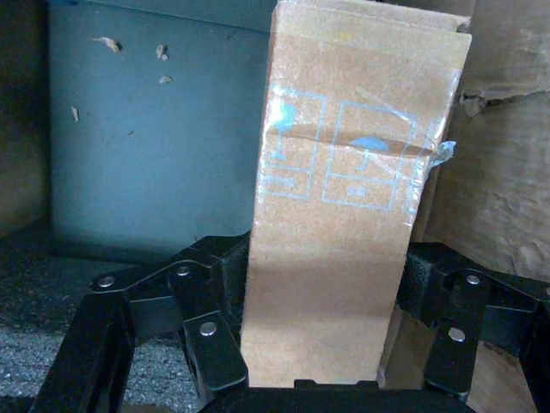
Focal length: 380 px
From where the picture was taken, the box near (342, 215) is about 12.0 cm away.
Measured from the camera, the farther of the spot at (368, 91) and the spot at (0, 293) is the spot at (0, 293).
The camera sees the spot at (374, 243) at a depth of 12.2 cm.
From the lens, the spot at (381, 153) is about 11.5 cm away.
